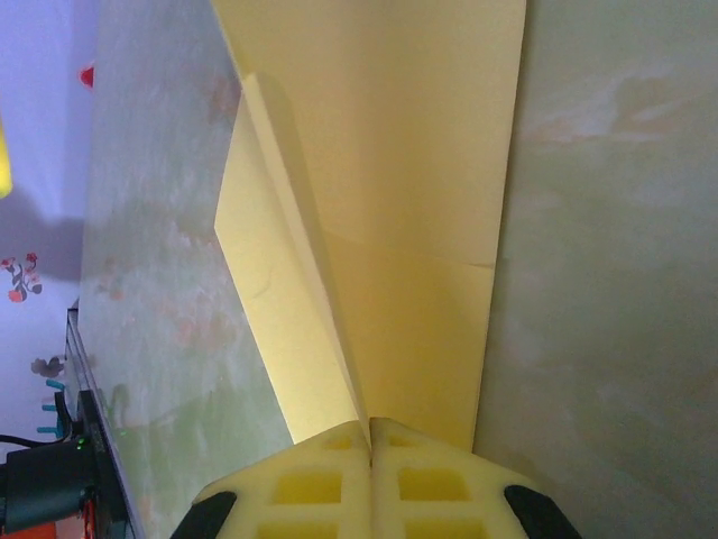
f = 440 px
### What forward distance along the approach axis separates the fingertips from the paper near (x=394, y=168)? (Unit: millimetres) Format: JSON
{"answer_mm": 25}

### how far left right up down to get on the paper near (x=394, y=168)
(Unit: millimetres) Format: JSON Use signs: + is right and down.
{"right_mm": 5, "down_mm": -52}

